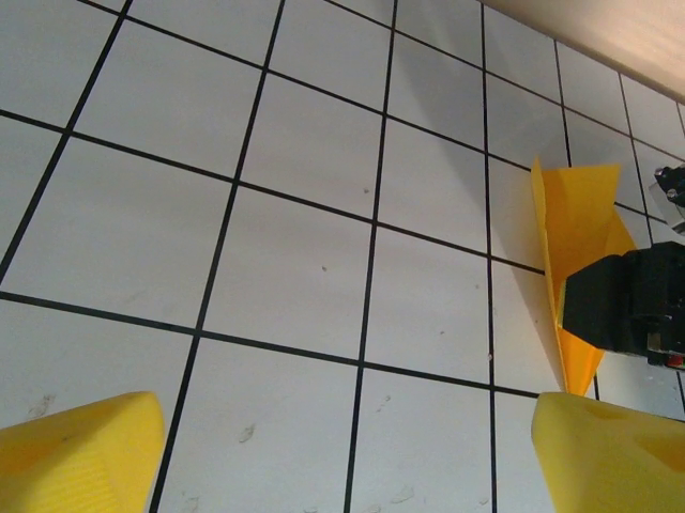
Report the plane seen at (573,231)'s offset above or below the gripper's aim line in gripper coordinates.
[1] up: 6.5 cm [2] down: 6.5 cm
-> [2] down: 6.5 cm
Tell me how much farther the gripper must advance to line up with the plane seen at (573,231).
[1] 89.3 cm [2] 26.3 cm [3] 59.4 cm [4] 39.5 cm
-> [2] 26.3 cm
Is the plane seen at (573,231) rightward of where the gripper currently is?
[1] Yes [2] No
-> [1] Yes
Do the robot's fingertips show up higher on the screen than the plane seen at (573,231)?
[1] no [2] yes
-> [1] no
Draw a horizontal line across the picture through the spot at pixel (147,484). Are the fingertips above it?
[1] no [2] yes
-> [2] yes
